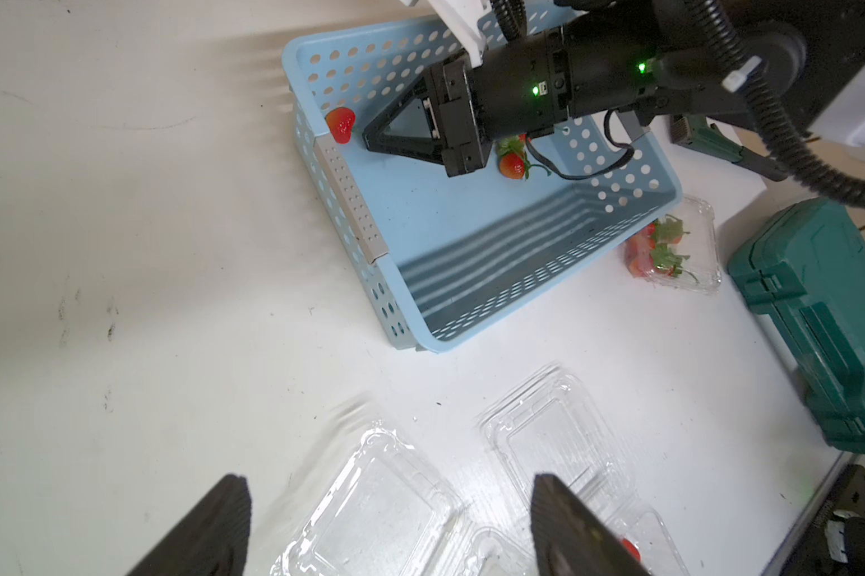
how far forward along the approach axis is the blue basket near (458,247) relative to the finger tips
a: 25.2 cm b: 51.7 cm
a
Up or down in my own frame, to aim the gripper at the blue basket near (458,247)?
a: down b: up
a
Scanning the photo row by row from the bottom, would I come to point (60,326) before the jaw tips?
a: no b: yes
a
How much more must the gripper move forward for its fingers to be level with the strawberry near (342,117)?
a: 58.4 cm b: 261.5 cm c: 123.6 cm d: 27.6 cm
d
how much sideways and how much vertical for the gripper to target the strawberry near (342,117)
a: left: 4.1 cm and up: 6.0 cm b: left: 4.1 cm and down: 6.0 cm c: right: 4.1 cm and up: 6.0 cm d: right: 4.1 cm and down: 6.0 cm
a
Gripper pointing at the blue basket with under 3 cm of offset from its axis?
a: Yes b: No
b
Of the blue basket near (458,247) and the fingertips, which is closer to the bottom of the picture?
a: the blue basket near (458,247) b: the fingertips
b
